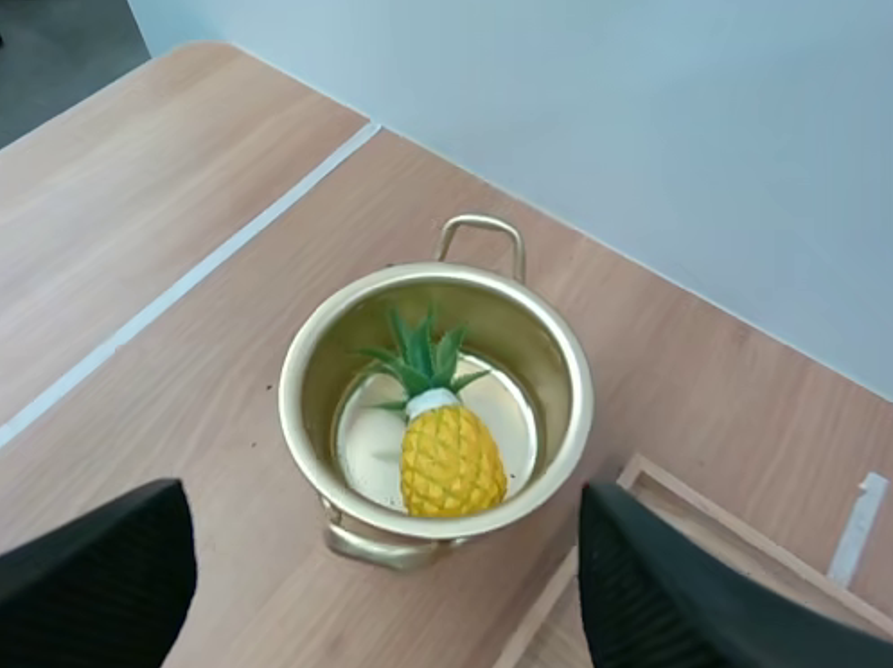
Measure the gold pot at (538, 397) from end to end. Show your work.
True size ≈ 16.2 cm
Edges: (301, 469), (566, 325)
Size in pixels = sqrt((566 - 301)^2 + (469 - 325)^2) = 302 px
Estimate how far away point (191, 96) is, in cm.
59.6
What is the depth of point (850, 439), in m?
0.438
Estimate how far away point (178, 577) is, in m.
0.112
